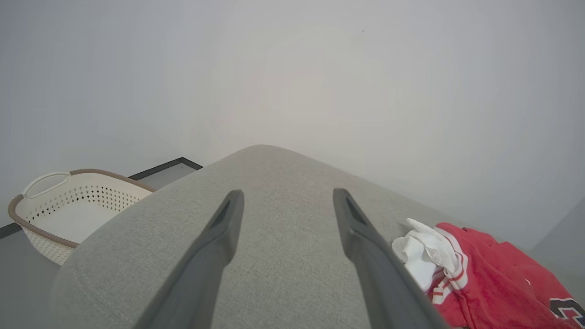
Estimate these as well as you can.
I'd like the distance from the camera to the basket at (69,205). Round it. 59 centimetres
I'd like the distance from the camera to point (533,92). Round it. 51 centimetres
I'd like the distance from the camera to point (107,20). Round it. 54 centimetres
